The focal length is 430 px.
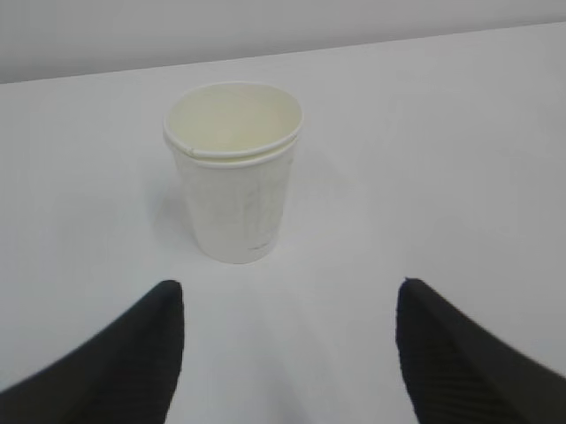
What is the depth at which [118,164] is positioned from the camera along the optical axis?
328mm

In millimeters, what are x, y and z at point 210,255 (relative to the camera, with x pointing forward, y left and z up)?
(262, 43, -35)

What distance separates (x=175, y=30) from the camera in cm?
45.7

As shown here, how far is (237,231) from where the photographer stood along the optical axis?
0.784 ft

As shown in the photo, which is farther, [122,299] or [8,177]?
[8,177]

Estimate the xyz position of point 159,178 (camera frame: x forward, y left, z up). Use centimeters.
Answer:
(31.7, 9.0, 1.4)

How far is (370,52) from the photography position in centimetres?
50.8

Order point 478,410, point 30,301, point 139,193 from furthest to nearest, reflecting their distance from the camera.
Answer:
1. point 139,193
2. point 30,301
3. point 478,410

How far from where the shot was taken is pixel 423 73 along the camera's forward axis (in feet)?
1.552

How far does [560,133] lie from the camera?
1.287 ft

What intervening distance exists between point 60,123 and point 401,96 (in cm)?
31.1

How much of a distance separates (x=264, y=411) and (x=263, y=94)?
0.161 m

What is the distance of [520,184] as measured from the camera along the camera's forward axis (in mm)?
333

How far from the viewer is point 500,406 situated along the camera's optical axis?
0.220 feet

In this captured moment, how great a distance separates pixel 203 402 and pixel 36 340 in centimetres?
9.1

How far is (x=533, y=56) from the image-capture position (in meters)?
0.521

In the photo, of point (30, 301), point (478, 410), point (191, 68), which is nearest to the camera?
point (478, 410)

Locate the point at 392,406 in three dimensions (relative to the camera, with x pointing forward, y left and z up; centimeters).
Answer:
(20.0, -5.0, -9.6)

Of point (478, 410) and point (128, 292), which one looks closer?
point (478, 410)

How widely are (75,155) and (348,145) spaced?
0.215 metres

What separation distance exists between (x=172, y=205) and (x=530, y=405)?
25.9cm

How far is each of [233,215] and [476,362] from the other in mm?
165

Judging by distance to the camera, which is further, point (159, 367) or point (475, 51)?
point (475, 51)
